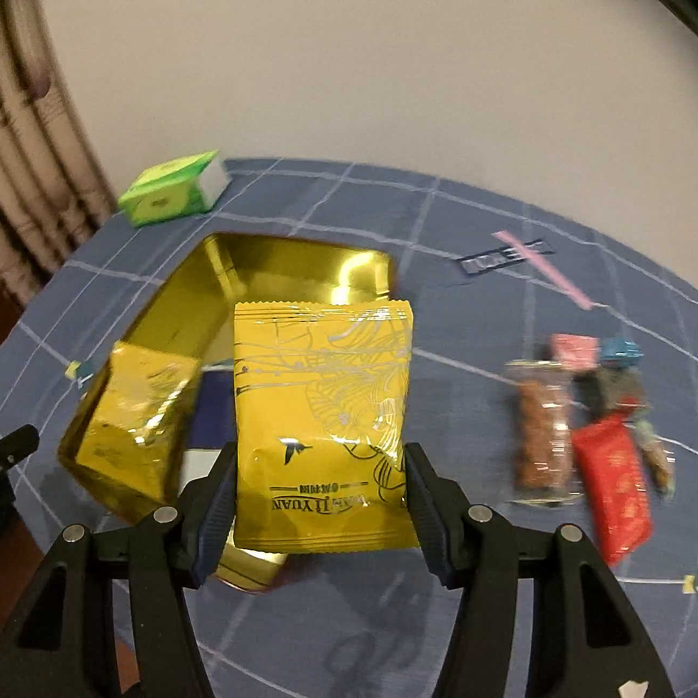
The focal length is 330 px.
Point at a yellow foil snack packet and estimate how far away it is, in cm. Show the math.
Pixel: (319, 374)
Endpoints: (238, 428), (401, 425)
Size in pixels = sqrt((401 - 238)**2 + (428 - 425)**2) = 163 px
Actual size ~ 5.5 cm
Depth = focal length * actual size / size in pixels = 330 * 5.5 / 163 = 11.1 cm
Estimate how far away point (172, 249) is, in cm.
35.5
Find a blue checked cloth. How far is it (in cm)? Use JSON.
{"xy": [366, 624], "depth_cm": 14.7}
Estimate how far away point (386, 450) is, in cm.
10.5
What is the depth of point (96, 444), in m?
0.183
